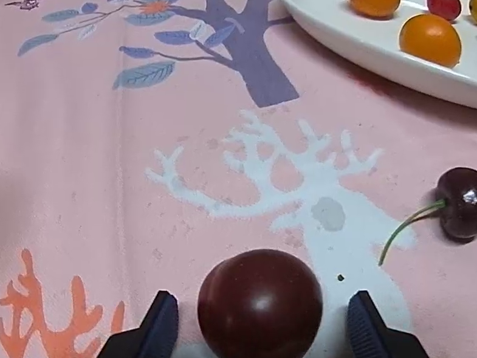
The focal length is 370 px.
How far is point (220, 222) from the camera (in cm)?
15.2
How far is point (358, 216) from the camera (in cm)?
15.3
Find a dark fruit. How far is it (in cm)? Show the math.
Pixel: (261, 296)
Edge pixels: (198, 313), (321, 313)
Apparent size = 321 - 198 = 123 px
True size ≈ 3.5 cm
Depth = focal length × true size / apparent size = 370 × 3.5 / 123 = 10.5 cm
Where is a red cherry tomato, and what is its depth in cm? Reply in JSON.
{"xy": [443, 3], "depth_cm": 24.8}
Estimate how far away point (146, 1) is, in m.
0.290
